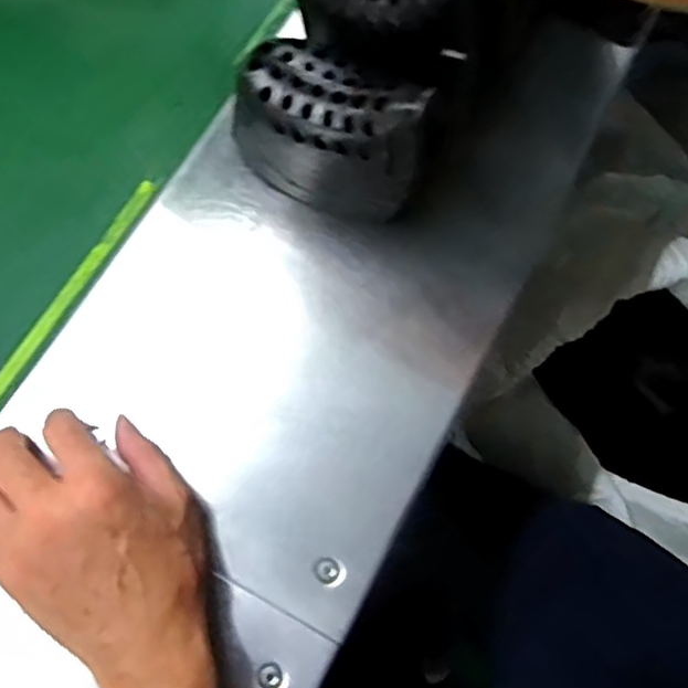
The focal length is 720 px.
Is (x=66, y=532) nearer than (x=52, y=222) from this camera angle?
Yes

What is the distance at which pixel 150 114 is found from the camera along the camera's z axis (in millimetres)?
548

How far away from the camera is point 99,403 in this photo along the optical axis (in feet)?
1.394

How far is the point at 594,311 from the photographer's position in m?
0.725

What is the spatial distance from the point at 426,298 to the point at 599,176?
458 mm

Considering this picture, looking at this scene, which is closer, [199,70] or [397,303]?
[397,303]

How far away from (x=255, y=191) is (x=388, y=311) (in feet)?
0.395

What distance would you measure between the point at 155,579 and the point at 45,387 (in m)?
0.148

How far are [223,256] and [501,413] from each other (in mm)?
417

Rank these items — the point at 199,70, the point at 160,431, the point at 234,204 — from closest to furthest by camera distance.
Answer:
the point at 160,431 → the point at 234,204 → the point at 199,70

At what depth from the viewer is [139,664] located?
32.9cm

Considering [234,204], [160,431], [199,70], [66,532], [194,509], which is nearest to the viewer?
[66,532]

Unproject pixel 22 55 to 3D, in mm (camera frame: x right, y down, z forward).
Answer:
(-252, -226, 561)

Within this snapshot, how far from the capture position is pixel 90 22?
57.3cm

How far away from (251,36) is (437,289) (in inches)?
10.25

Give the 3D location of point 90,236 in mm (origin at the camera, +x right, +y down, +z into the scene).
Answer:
(-180, -76, 504)

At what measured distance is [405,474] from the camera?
413mm

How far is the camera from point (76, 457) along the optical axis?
350 mm

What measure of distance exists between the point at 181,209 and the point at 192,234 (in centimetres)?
2.0

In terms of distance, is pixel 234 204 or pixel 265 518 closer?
pixel 265 518

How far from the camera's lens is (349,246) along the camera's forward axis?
0.463 m

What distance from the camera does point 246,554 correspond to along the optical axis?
39.6 cm

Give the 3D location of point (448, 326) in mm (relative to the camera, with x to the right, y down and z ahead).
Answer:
(64, -11, 443)
